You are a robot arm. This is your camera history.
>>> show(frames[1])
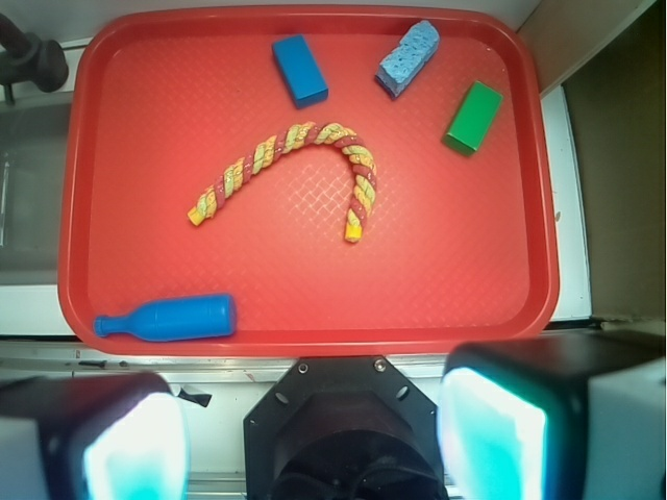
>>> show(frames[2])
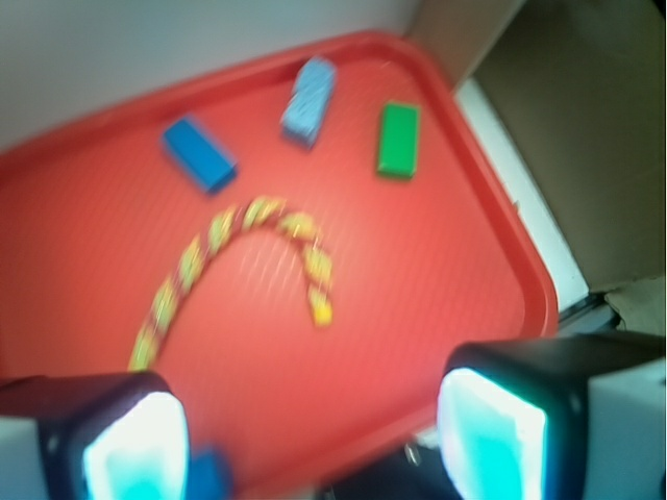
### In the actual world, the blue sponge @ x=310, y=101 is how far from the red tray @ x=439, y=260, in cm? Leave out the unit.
16.0

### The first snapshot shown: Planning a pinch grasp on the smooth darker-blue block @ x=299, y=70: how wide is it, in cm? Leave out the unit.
3.1

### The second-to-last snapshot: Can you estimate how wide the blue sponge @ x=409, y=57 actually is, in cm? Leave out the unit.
2.9

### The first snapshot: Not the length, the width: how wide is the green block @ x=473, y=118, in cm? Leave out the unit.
3.1

